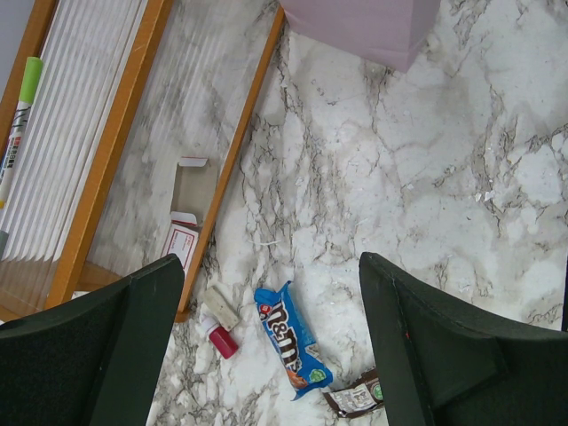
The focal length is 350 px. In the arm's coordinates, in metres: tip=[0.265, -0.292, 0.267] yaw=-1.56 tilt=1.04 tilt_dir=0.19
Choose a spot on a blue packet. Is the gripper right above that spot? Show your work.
Blue packet: pixel (287, 328)
Where the gripper would land: (342, 264)
Error right in the image ~ -0.054 m
Error up in the image ~ -0.065 m
Image right, in the arm's axes = (cos(yaw), sin(yaw)) = (cos(-1.56), sin(-1.56)) = (0.011, -1.000)
Image up, in the arm's axes = (-sin(yaw), cos(yaw)) = (1.000, 0.011)
Move = error right * image right + error up * image up = -0.054 * (0.011, -1.000) + (-0.065) * (1.000, 0.011) = (-0.066, 0.053) m
Target = tip + move = (0.265, -0.292) + (-0.066, 0.053) = (0.199, -0.239) m
Distance to move = sqrt((-0.066)**2 + 0.053**2) = 0.085 m
Lined up (within 0.02 m)? 0.085 >= 0.02, so no
